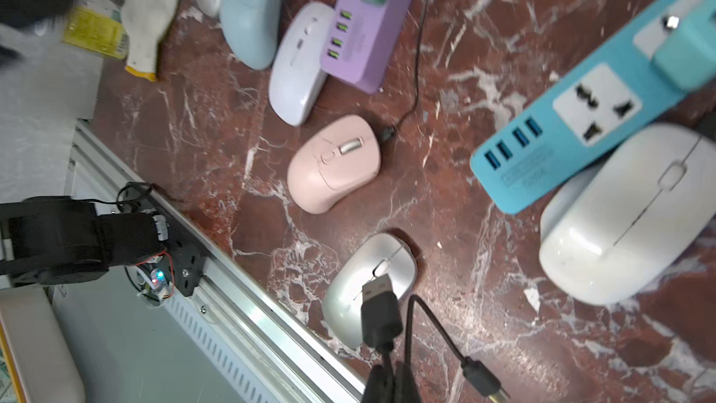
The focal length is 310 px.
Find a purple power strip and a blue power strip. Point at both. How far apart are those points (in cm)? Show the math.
Purple power strip: at (357, 53), depth: about 25.7 cm
Blue power strip: at (548, 144), depth: about 19.6 cm
Offset in the image plane: about 15.2 cm
Depth offset = 25.7 - 19.6 = 6.1 cm
Total distance = sqrt(offset in the image plane^2 + depth offset^2) = sqrt(15.2^2 + 6.1^2) = 16.4 cm
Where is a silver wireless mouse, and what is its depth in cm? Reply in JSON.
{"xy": [384, 255], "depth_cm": 26.3}
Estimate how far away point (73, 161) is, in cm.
56.6
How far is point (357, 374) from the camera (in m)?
0.300
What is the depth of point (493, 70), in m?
0.238
